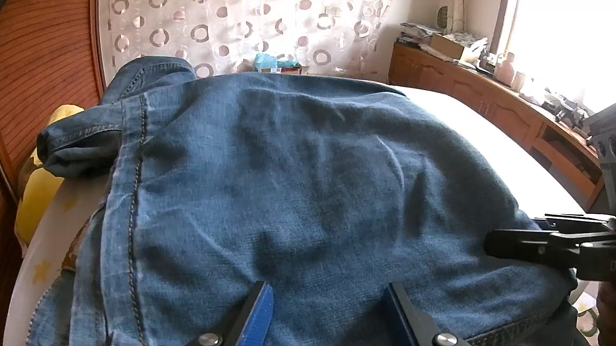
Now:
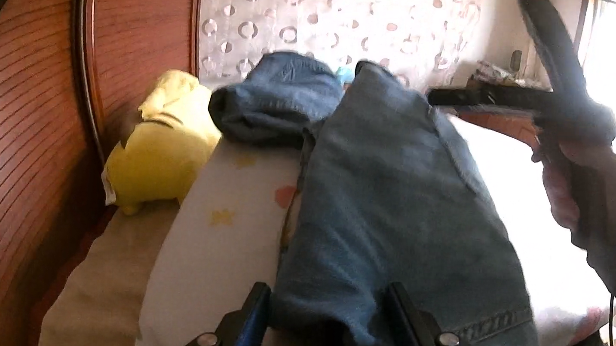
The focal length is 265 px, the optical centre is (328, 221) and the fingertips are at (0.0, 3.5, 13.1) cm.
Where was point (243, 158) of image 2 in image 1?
[72, 197]
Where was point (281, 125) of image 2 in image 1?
[93, 153]
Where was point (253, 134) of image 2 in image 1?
[71, 170]
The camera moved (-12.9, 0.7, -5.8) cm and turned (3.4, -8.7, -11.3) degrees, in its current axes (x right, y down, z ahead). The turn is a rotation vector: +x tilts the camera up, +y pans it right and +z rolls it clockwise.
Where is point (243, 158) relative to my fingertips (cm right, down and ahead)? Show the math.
In image 1: (72, 197)
Lens distortion: too large to triangulate
Estimated depth ~ 25.9 cm
Right of the camera ~ -8.8 cm
Down from the camera ~ -6.5 cm
Offset = (right, down, depth) - fingertips = (-8.8, -6.5, 25.9) - (0.0, 3.5, 13.1) = (-8.8, -10.0, 12.8) cm
Between the fingers? no
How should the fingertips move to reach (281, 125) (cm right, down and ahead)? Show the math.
In image 1: (93, 153)
Lens distortion: too large to triangulate
Estimated depth ~ 25.3 cm
Right of the camera ~ -4.8 cm
Down from the camera ~ -9.7 cm
Offset = (right, down, depth) - fingertips = (-4.8, -9.7, 25.3) - (0.0, 3.5, 13.1) = (-4.8, -13.2, 12.2) cm
Between the fingers? no
